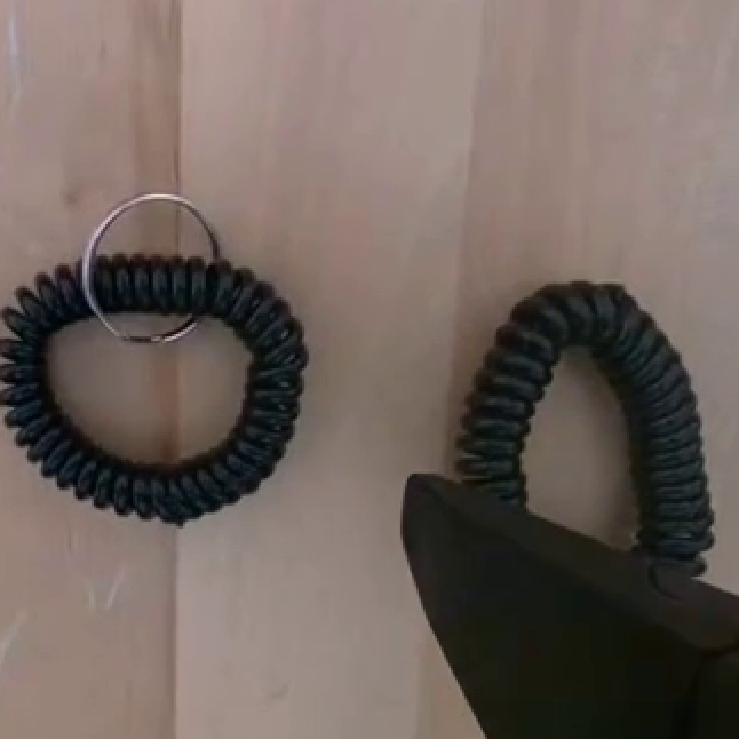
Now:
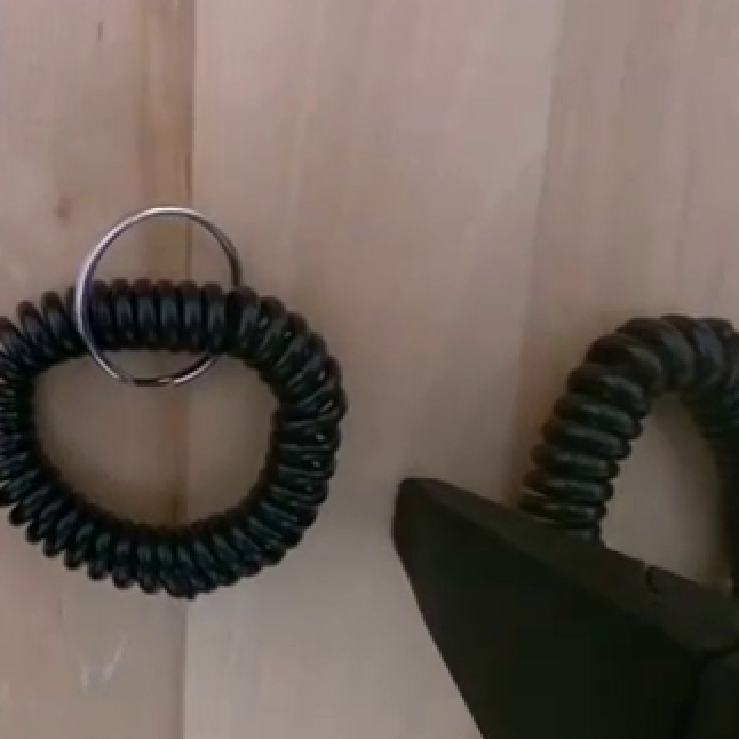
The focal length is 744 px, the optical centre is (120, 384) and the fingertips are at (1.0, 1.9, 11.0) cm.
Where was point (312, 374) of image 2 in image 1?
[276, 332]
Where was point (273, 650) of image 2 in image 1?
[253, 567]
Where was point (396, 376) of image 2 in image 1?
[350, 333]
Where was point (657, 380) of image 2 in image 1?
[562, 336]
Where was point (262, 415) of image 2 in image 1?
[238, 366]
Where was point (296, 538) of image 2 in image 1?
[268, 470]
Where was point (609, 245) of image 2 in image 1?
[526, 225]
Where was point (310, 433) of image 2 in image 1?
[276, 381]
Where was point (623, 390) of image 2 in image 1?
[536, 343]
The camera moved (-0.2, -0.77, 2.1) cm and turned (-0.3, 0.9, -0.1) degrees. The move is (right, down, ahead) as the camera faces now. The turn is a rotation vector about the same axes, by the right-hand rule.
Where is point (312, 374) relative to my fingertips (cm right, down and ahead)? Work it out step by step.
In image 1: (276, 332)
Lens distortion: small
Corrected for the turn = (276, 332) rotated by (0.3, -0.9, 0.1) degrees = (264, 329)
Parallax in x = 264 - 312 = -48 px
Pixels from centre = 264 - 120 = 144 px
Depth = (focal length * move right - pixels from centre * move ahead) / parallax = (744 * (-0.2) - 144 * 2.1) / (-48) = (-148.8 - 302.4) / (-48) = -451.2 / (-48) = 9.4 cm
Right of the camera = (x - centre x) * depth / focal length = (312 - 120) * 9.4 / 744 = 2.4 cm
Down from the camera = (y - centre y) * depth / focal length = (374 - 384) * 9.4 / 744 = -0.1 cm
From the fingertips = (right, down, depth) - fingertips = (2.4, -0.1, 9.4) - (1.0, 1.9, 11.0) = (1.4, -2.0, -1.6) cm
Would closing now pinch that exact spot? no
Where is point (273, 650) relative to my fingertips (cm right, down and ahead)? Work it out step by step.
In image 1: (253, 567)
Lens distortion: small
Corrected for the turn = (253, 567) rotated by (0.3, -0.9, 0.1) degrees = (240, 563)
Parallax in y = 563 - 650 = -87 px
Pixels from centre = 563 - 384 = 179 px
Depth = (focal length * move down - pixels from centre * move ahead) / parallax = (744 * (-0.77) - 179 * 2.1) / (-87) = (-572.88 - 375.9) / (-87) = -948.78 / (-87) = 10.9 cm
Right of the camera = (x - centre x) * depth / focal length = (273 - 120) * 10.9 / 744 = 2.2 cm
Down from the camera = (y - centre y) * depth / focal length = (650 - 384) * 10.9 / 744 = 3.9 cm
From the fingertips = (right, down, depth) - fingertips = (2.2, 3.9, 10.9) - (1.0, 1.9, 11.0) = (1.2, 2.0, -0.1) cm
Would closing now pinch that exact spot? no
